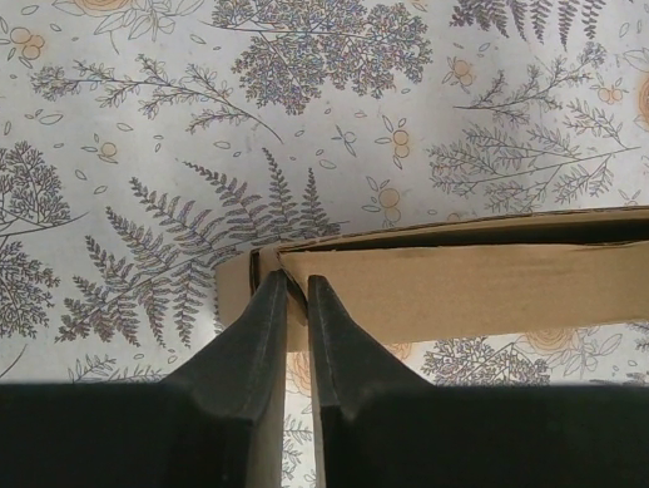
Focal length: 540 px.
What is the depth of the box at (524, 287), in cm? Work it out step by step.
True size ≈ 3.8 cm
Edge pixels: (519, 216), (528, 330)
Size in the image = √((528 - 519)² + (330 - 216)²) = 114 px
Depth = focal length · true size / size in the image = 540 · 3.8 / 114 = 18.0 cm
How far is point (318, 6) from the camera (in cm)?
31.2
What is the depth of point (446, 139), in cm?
32.6
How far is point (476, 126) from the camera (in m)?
0.33
